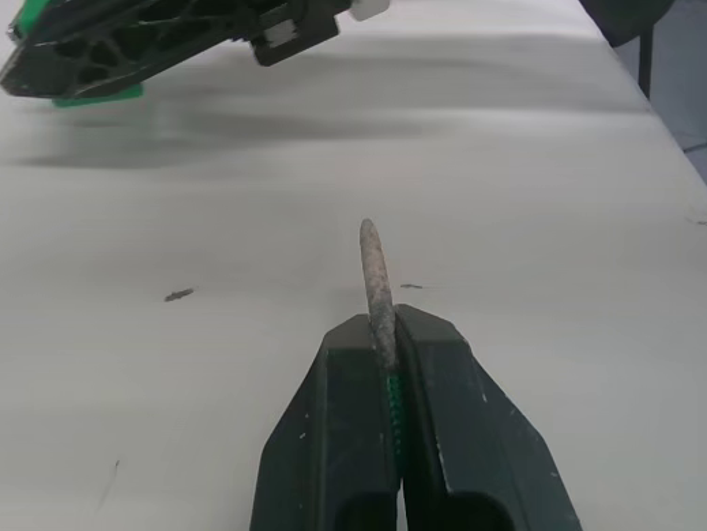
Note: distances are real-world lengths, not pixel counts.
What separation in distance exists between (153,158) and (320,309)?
0.084m

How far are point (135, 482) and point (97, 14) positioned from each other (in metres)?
0.120

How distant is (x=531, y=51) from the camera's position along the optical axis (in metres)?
0.247

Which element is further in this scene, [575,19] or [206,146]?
[575,19]

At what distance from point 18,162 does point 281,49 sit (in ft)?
0.306

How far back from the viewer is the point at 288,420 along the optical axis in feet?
0.231

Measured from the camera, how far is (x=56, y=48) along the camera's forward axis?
5.79 inches

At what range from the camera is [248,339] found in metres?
0.130

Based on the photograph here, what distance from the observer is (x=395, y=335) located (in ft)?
0.288

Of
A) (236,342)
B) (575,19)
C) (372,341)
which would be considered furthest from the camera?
(575,19)

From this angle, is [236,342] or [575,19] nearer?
[236,342]

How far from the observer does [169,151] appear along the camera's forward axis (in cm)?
17.8

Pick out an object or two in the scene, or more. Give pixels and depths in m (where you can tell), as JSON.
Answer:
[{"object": "lace", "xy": [371, 270]}, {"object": "green block", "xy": [102, 97], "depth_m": 0.174}]

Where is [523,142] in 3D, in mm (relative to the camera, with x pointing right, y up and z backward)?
(61, 44, -195)

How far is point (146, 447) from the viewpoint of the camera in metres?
0.109

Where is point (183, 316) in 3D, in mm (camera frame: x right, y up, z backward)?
(-43, -13, -134)

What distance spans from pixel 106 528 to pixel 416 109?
166 mm

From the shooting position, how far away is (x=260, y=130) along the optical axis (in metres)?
0.188
